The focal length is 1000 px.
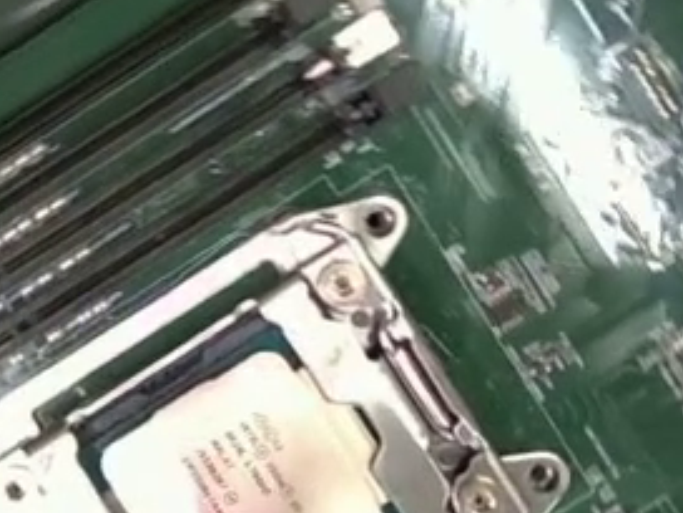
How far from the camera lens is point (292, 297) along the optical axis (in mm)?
179

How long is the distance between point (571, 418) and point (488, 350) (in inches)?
0.78

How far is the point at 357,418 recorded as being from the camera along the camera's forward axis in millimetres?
183

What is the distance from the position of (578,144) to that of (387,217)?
1.46 inches

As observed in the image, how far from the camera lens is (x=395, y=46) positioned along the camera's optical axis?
0.547 feet

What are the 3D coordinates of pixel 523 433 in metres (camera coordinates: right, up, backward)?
(0.032, -0.032, -0.194)

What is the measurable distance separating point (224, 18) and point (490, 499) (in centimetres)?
9.8

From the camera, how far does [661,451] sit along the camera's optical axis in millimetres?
198

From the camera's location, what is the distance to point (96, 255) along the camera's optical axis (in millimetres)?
178

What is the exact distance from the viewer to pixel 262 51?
175mm

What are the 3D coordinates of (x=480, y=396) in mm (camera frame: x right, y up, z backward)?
(25, -25, -192)

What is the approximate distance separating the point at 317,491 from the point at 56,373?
5.1 cm

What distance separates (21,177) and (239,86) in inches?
1.69

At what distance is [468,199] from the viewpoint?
18.9 centimetres

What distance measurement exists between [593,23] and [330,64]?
0.05 m

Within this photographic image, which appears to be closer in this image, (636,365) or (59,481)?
(59,481)

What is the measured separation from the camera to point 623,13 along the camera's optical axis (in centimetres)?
19.0

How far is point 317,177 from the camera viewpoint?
183 millimetres

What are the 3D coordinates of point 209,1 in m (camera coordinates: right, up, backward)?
(-0.023, 0.046, -0.174)
